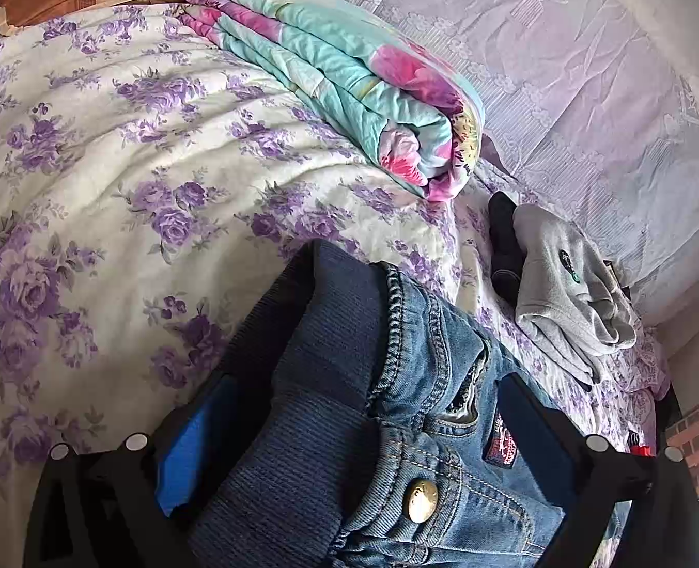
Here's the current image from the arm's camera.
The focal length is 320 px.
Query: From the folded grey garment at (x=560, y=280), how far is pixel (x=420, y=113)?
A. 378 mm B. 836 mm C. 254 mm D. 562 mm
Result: C.
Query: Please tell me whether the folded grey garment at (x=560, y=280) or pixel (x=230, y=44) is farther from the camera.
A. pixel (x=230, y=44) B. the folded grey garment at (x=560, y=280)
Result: B.
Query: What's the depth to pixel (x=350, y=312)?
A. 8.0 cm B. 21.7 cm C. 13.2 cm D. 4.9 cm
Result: C.
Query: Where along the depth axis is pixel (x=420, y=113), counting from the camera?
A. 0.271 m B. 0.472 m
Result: A.
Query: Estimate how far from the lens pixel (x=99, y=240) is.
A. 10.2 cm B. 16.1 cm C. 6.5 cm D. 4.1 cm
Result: A.
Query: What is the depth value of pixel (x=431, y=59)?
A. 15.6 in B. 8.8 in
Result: A.
